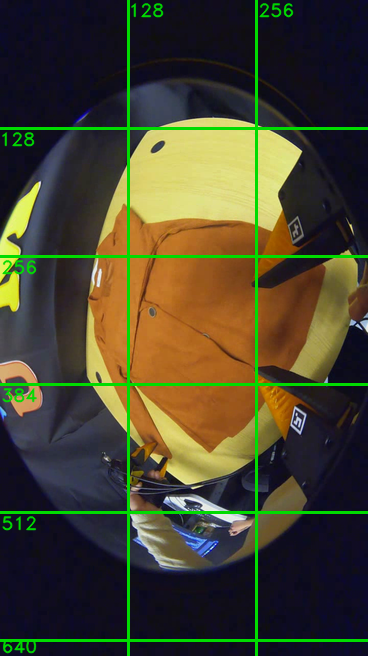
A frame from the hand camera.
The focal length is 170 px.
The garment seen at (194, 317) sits 10.9 in from the camera.
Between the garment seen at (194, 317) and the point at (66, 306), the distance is 20.1 in.
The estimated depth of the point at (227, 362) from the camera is 9.9 in.
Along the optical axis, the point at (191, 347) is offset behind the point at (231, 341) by 1.7 in.
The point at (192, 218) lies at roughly 10.0 in from the camera.
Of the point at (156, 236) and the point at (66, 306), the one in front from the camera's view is the point at (156, 236).
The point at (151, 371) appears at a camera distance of 14.4 in.
